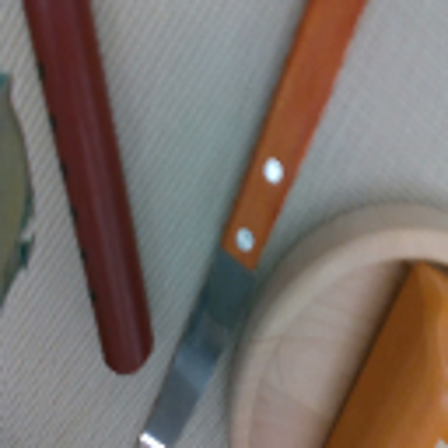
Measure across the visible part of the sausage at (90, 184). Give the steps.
Real span ≈ 1.6 cm
Edges: (68, 189), (119, 179)
Span in the image = √((119 - 68)² + (189 - 179)²) = 52 px
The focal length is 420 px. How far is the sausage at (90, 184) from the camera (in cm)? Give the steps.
Depth = focal length · real span / span in the image = 420 · 1.6 / 52 = 12.9 cm
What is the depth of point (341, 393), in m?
0.174
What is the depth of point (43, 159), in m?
0.144
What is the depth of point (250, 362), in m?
0.158
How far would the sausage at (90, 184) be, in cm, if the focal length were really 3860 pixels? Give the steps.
Depth = focal length · real span / span in the image = 3860 · 1.6 / 52 = 118.8 cm
